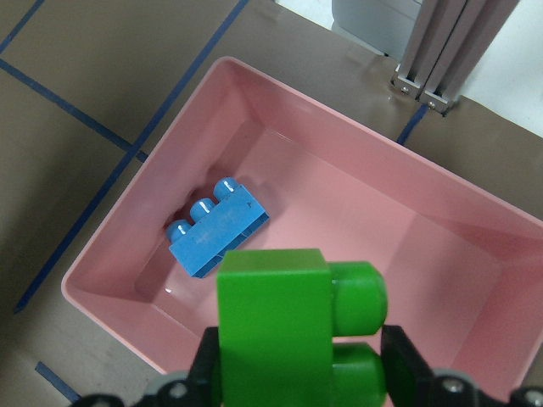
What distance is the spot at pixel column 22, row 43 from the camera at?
19.6 in
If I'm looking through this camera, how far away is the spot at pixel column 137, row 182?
12.9 in
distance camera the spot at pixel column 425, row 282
14.9 in
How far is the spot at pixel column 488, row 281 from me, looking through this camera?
14.7 in
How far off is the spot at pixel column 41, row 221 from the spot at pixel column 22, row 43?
9.4 in
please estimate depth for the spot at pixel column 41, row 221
17.3 in
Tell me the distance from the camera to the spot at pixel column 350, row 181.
16.0 in
